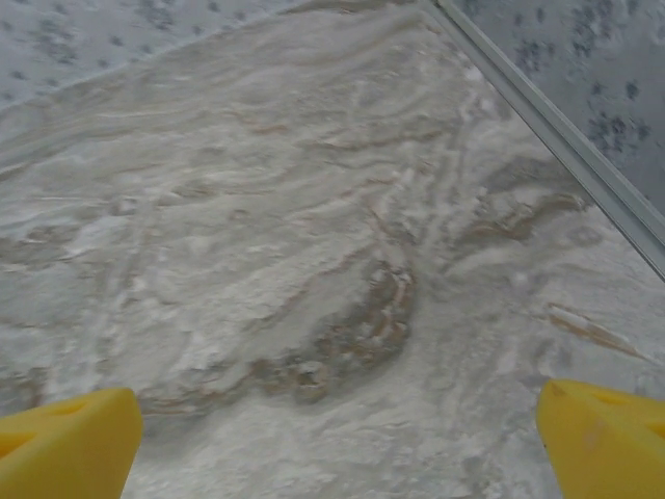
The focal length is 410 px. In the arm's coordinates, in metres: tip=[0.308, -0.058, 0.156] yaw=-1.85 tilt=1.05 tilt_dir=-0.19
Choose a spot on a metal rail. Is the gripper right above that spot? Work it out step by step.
Metal rail: pixel (561, 129)
Where the gripper would land: (382, 465)
Gap right in the image ≈ 0.158 m
Gap up in the image ≈ 0.235 m
Image right, in the arm's axes = (cos(yaw), sin(yaw)) = (cos(-1.85), sin(-1.85)) = (-0.276, -0.961)
Image up, in the arm's axes = (-sin(yaw), cos(yaw)) = (0.961, -0.276)
Move = gap right × image right + gap up × image up = 0.158 × (-0.276, -0.961) + 0.235 × (0.961, -0.276) = (0.182, -0.217) m
Target = tip + move = (0.308, -0.058) + (0.182, -0.217) = (0.490, -0.275) m
Distance to move = √(0.182² + (-0.217)²) = 0.283 m
Lined up (within 0.02 m)? 0.283 ≥ 0.02, so no
